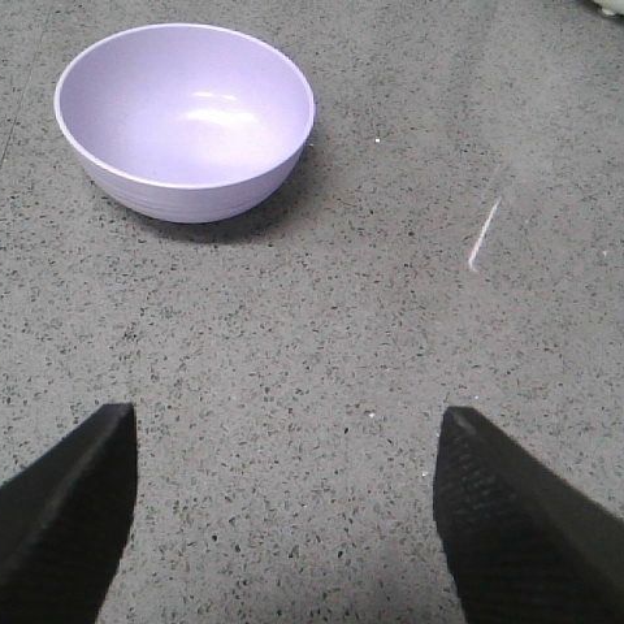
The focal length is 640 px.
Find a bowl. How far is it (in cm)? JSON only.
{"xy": [183, 117], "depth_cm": 39.3}
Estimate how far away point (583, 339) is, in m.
0.345
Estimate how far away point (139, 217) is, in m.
0.363
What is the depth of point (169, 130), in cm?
38.8
